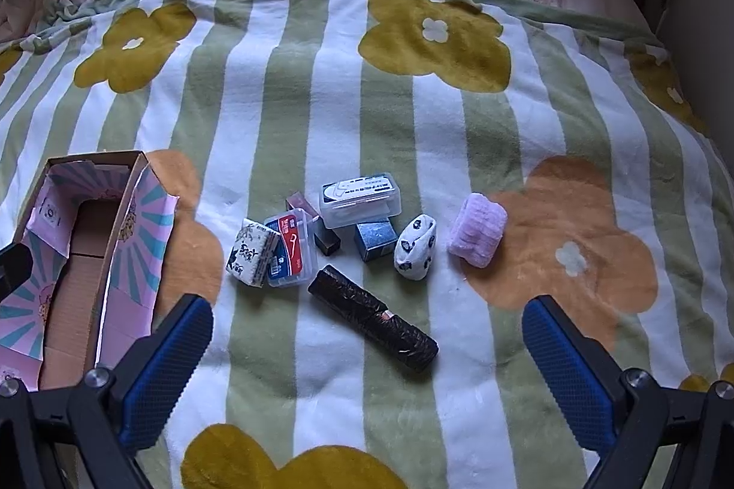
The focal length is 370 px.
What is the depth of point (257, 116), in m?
0.495
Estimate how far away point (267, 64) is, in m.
0.504
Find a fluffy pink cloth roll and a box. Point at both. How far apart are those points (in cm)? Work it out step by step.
Fluffy pink cloth roll: pixel (476, 230), depth: about 38.9 cm
Box: pixel (96, 222), depth: about 40.4 cm
Gap across the image: about 49.0 cm
Depth gap = 40.4 - 38.9 = 1.5 cm
Straight-line distance = sqrt(gap across the image^2 + depth gap^2) = sqrt(49.0^2 + 1.5^2) = 49.0 cm
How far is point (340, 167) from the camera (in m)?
0.461
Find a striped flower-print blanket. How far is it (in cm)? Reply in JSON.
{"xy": [260, 84], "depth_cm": 49.9}
